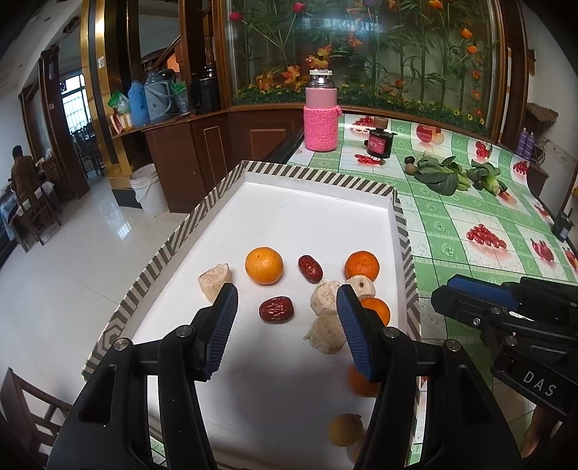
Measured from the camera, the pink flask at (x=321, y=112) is 403 millimetres away.
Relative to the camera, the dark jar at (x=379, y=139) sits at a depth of 420 millimetres.
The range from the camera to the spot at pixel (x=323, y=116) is 409 millimetres.
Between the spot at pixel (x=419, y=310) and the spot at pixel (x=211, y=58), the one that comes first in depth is the spot at pixel (x=419, y=310).
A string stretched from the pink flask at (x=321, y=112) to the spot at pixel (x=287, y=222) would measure 284 millimetres.
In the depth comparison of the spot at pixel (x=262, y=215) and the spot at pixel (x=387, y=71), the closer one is the spot at pixel (x=262, y=215).
